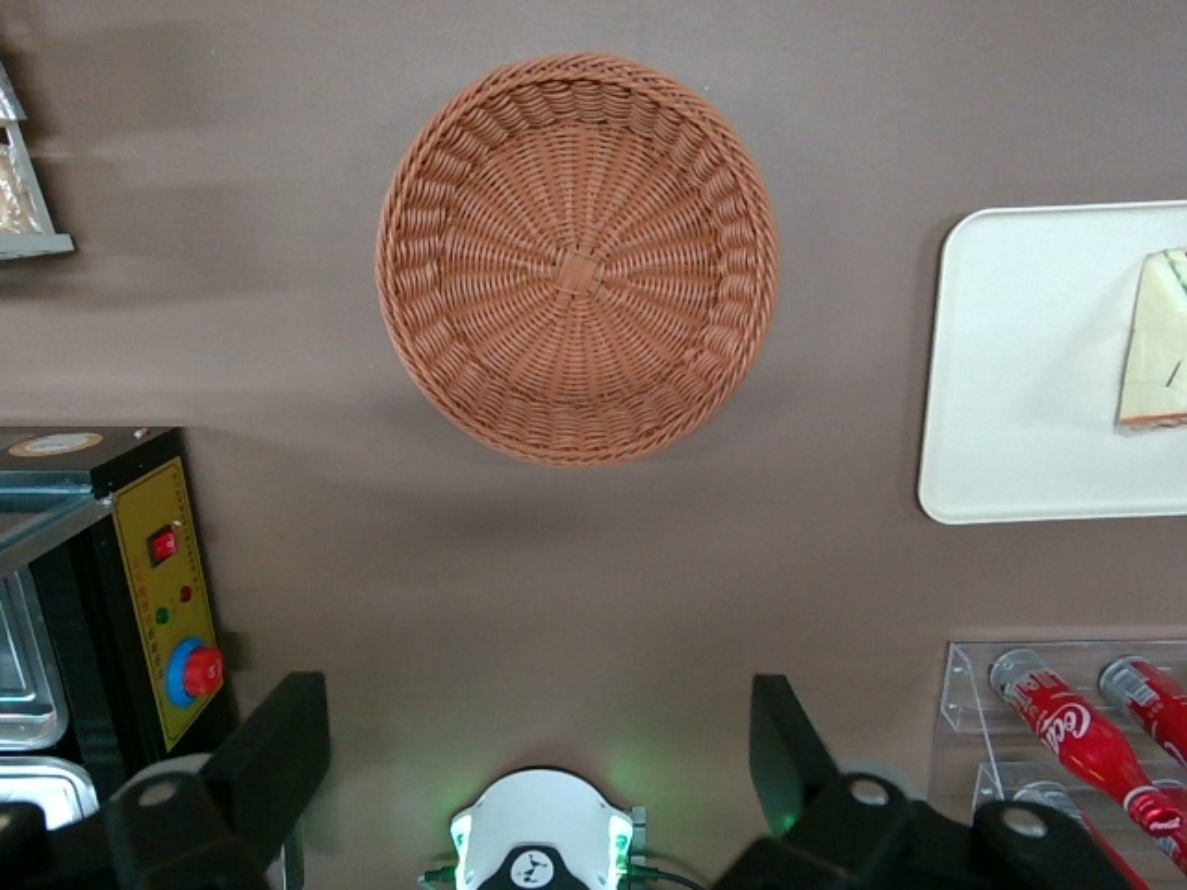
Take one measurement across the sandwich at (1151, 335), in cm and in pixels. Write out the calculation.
True size ≈ 14.1 cm
Edge pixels: (1151, 254), (1151, 429)
Size in pixels = 429 − 254 = 175 px
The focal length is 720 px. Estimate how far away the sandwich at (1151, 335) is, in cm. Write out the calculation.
Depth = focal length × true size ÷ size in pixels = 720 × 14.1 ÷ 175 = 58.0 cm
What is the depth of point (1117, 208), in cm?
55.7
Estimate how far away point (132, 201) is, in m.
0.561
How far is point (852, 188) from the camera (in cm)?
55.6
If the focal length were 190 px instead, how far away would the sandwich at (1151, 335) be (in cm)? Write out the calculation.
Depth = focal length × true size ÷ size in pixels = 190 × 14.1 ÷ 175 = 15.3 cm
